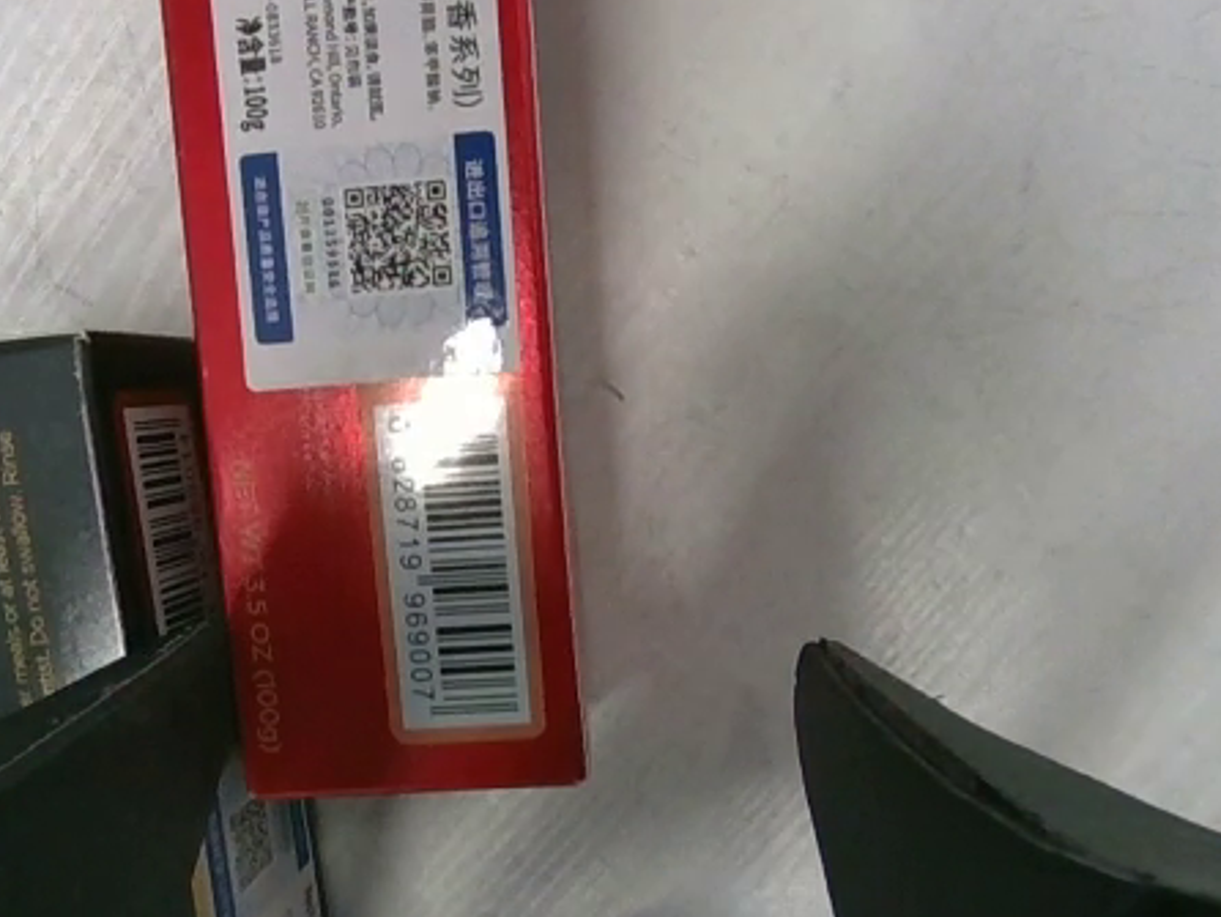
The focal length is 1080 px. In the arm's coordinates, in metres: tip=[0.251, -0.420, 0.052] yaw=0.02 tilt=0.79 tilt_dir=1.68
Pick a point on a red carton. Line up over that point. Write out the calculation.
Red carton: at (349, 39)
Spot straight below the gripper: (511, 661)
Offset right in the image ≈ -0.019 m
Offset up in the image ≈ 0.080 m
Image right, in the arm's axes = (cos(yaw), sin(yaw)) = (cos(0.02), sin(0.02)) = (1.000, 0.020)
Image up, in the arm's axes = (-sin(yaw), cos(yaw)) = (-0.020, 1.000)
Move = offset right × image right + offset up × image up = -0.019 × (1.000, 0.020) + 0.080 × (-0.020, 1.000) = (-0.021, 0.080) m
Target = tip + move = (0.251, -0.420) + (-0.021, 0.080) = (0.230, -0.340) m
Length of the move = √((-0.021)² + 0.080²) = 0.083 m
Already lined up (within 0.02 m)? 0.083 ≥ 0.02, so no
